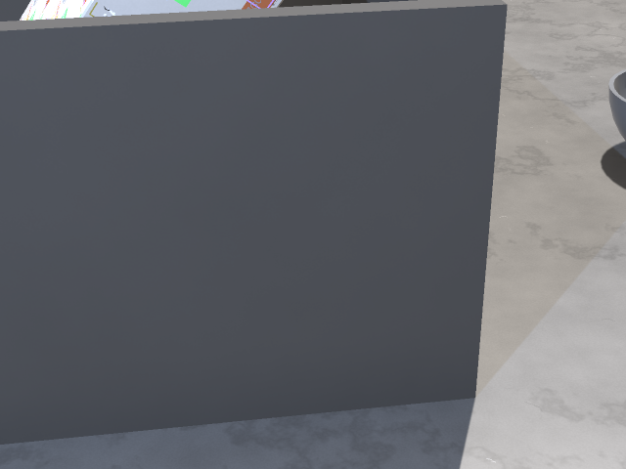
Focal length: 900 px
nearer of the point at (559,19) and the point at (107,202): point at (107,202)
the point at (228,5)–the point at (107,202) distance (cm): 8.5
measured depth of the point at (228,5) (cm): 33.1
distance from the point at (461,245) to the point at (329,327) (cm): 6.2
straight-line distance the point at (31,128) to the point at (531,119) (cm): 46.2
